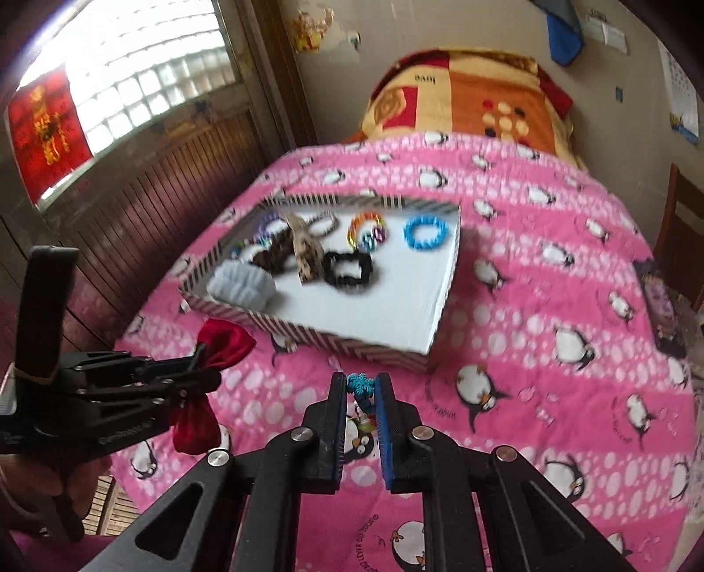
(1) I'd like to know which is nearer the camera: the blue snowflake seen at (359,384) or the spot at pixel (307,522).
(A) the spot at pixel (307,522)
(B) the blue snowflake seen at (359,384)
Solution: B
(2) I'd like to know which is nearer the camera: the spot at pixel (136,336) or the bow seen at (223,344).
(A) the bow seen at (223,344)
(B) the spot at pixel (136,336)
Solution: A
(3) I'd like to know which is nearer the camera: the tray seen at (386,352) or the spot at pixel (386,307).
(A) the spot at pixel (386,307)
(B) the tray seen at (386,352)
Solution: B
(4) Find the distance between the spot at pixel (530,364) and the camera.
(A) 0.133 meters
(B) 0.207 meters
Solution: B
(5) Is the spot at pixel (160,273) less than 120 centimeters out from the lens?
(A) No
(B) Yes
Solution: B
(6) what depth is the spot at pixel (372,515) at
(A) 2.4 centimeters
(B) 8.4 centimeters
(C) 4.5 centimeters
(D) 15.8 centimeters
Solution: D
